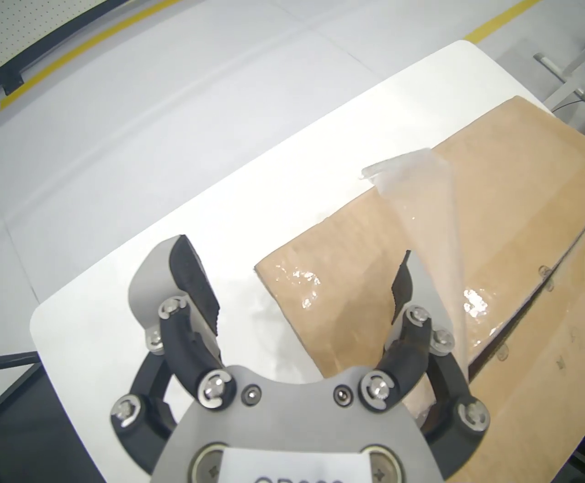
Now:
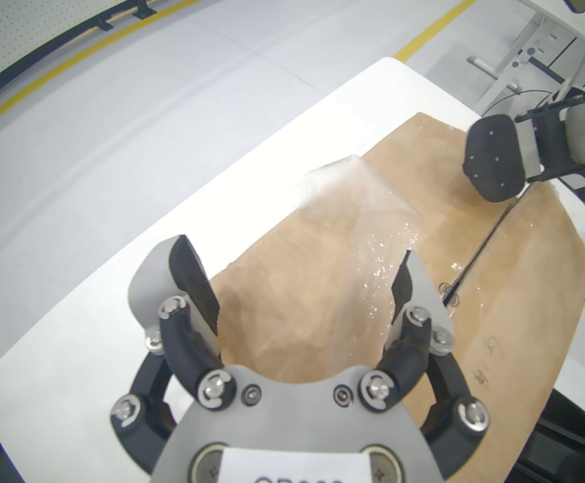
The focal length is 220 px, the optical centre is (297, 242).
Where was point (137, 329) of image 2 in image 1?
hidden
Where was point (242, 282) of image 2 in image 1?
[339, 240]
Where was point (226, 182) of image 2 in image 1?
[292, 152]
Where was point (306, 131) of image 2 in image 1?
[377, 107]
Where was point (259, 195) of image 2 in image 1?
[324, 168]
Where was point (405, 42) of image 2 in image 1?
[471, 30]
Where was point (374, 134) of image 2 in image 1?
[447, 118]
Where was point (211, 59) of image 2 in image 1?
[266, 33]
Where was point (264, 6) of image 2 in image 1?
out of view
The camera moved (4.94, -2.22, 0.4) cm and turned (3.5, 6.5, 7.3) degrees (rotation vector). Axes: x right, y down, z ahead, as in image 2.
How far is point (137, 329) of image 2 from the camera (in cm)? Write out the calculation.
Same point in image 1: hidden, so can't triangulate
Depth ≈ 27.8 cm
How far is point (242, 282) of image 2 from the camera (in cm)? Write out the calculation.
Same point in image 1: (339, 240)
Lens distortion: small
Without the rotation = (339, 240) rotated by (-3.5, -6.5, -7.3) degrees = (314, 250)
Parallax in x = 314 − 242 = 72 px
Pixels from centre = 314 − 297 = 17 px
Depth = (focal length × move right − pixels from centre × move ahead) / parallax = (220 × 4.94 − 17 × 0.4) / 72 = (1086.8 − 6.8) / 72 = 1080 / 72 = 15.0 cm
